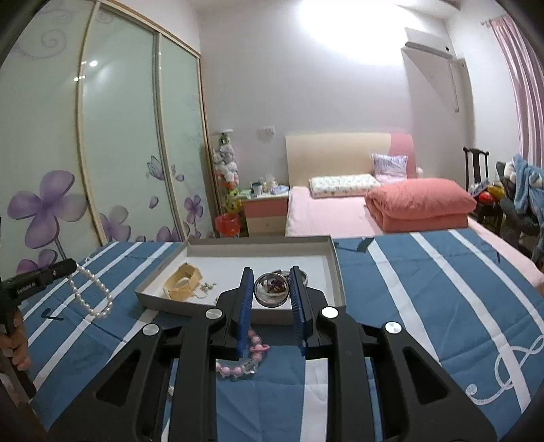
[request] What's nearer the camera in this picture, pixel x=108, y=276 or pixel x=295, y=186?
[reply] pixel x=108, y=276
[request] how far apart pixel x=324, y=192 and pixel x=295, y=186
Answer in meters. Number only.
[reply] 0.50
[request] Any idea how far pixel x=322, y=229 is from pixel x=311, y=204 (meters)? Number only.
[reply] 0.48
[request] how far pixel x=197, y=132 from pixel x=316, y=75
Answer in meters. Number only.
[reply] 1.43
